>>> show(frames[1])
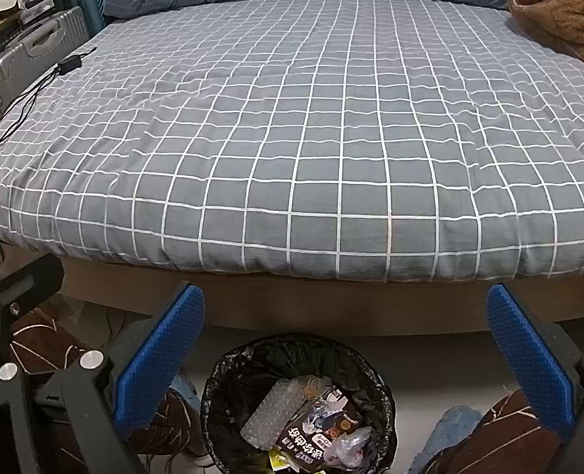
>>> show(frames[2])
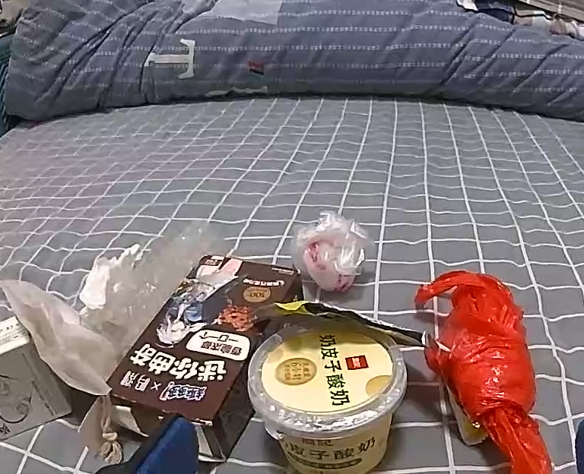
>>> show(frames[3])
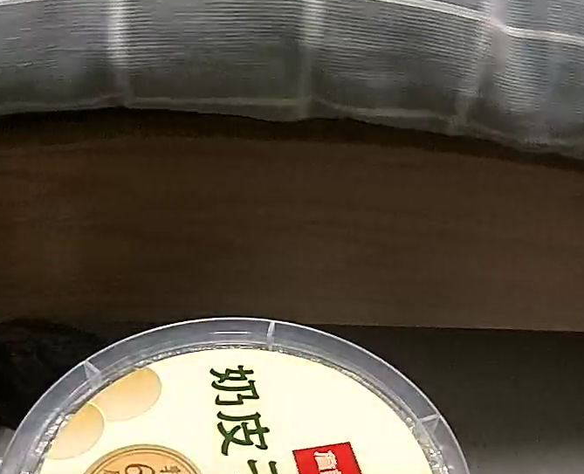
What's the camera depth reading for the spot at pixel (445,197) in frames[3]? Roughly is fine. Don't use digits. twenty-two centimetres
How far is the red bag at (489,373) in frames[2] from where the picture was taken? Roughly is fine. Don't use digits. twenty-five centimetres
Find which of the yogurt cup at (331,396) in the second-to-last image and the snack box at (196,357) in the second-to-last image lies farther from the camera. the snack box
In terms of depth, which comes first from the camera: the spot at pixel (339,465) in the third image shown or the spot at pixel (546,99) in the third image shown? the spot at pixel (339,465) in the third image shown
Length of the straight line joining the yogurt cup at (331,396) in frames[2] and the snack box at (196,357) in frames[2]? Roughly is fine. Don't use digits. eleven centimetres
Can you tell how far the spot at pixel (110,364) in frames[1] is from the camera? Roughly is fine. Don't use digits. eight centimetres
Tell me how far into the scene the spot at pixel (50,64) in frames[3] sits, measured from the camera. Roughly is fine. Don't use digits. thirteen centimetres
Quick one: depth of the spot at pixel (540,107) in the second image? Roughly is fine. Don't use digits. eighty-three centimetres
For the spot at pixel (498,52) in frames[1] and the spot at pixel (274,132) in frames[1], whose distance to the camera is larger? the spot at pixel (498,52) in frames[1]
